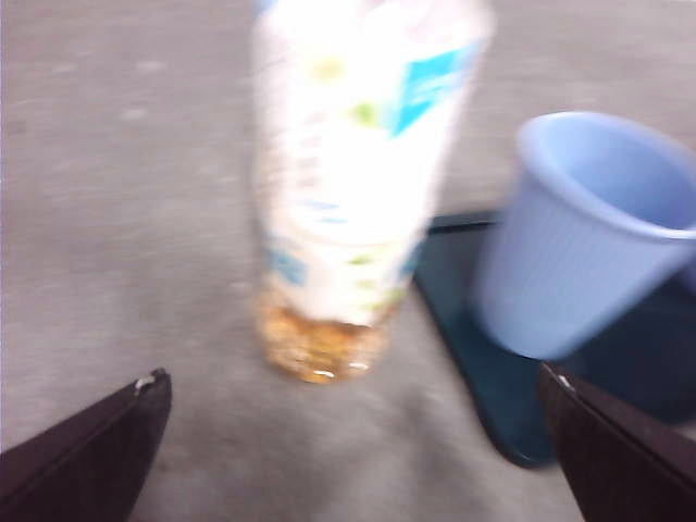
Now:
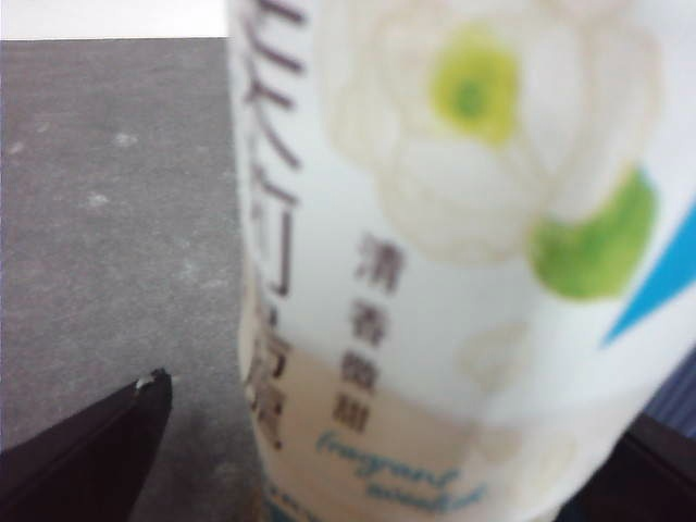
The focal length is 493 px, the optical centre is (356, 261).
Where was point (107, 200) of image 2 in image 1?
[143, 113]
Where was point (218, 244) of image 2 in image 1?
[228, 151]
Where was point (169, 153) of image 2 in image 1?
[189, 79]
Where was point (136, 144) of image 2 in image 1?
[161, 70]
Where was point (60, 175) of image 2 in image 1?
[104, 91]
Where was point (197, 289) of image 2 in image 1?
[214, 181]
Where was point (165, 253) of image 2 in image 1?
[190, 155]
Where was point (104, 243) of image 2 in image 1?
[144, 144]
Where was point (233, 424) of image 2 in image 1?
[240, 264]
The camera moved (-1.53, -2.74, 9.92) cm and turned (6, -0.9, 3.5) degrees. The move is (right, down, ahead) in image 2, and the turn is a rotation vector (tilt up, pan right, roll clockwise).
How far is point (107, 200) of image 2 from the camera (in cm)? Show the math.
Same point in image 1: (143, 113)
Lens distortion: small
With the camera's turn undone = (143, 113) rotated by (-6, 0.9, -3.5) degrees = (150, 181)
Parallax in x = 150 - 107 = 43 px
Pixels from centre = 150 - 356 = -206 px
Depth = (focal length · move right - pixels from centre · move ahead) / parallax = (493 · (-1.53) - (-206) · 9.92) / 43 = (-754.29 - (-2043.52)) / 43 = 1289.23 / 43 = 30.0 cm
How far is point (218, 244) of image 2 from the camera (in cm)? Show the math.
Same point in image 1: (228, 151)
Lens distortion: small
With the camera's turn undone = (228, 151) rotated by (-6, 0.9, -3.5) degrees = (234, 212)
Parallax in y = 212 - 244 = -32 px
Pixels from centre = 212 - 261 = -49 px
Depth = (focal length · move down - pixels from centre · move ahead) / parallax = (493 · (-2.74) - (-49) · 9.92) / (-32) = (-1350.82 - (-486.08)) / (-32) = -864.74 / (-32) = 27.0 cm
